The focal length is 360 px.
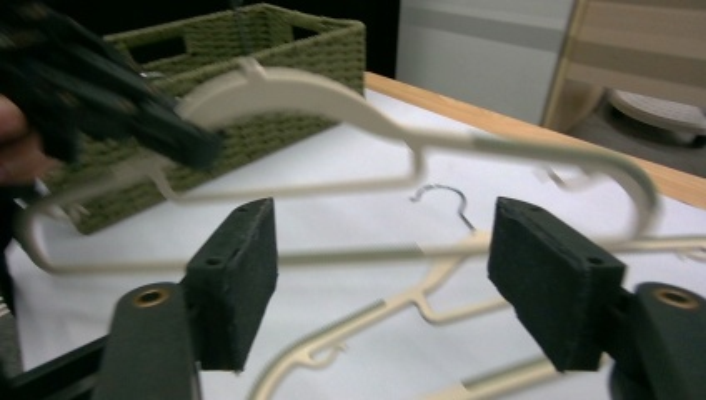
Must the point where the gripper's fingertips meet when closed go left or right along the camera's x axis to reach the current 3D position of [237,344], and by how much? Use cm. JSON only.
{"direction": "left", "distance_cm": 3.3}

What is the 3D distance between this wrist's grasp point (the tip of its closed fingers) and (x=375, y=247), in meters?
0.206

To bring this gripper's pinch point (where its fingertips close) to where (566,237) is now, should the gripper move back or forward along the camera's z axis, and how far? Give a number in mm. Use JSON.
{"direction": "back", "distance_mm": 31}

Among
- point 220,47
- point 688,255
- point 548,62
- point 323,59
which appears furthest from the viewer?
point 548,62

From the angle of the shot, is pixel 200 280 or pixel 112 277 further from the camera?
pixel 112 277

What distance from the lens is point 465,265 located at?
0.961ft

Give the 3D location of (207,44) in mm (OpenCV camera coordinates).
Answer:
(-232, -252, 577)

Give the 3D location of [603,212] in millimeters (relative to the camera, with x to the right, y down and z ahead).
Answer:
(232, 11, 330)

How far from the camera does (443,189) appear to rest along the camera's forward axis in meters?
0.374

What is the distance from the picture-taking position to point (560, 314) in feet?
0.255

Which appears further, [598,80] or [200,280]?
[598,80]

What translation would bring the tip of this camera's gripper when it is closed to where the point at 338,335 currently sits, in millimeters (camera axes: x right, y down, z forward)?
(-18, 85, 138)

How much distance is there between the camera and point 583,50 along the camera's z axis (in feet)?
4.004

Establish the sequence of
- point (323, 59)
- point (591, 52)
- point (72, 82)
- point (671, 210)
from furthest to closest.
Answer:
1. point (591, 52)
2. point (323, 59)
3. point (671, 210)
4. point (72, 82)

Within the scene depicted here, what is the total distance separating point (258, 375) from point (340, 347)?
5.6 cm

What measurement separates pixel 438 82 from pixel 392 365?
1609 millimetres

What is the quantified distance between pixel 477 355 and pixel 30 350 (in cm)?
31.2

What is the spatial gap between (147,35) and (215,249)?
1.879ft

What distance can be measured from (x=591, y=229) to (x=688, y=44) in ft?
3.762

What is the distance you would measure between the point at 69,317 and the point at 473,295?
311 millimetres

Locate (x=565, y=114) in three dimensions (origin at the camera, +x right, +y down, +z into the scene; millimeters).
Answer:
(883, -358, 1483)

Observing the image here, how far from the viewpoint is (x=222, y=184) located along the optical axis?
0.408 m

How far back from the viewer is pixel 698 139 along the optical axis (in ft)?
4.701

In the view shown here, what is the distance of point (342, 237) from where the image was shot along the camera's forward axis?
328 mm

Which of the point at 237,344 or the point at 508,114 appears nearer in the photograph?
the point at 237,344

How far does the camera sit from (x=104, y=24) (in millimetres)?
939

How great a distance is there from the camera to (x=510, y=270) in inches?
3.80
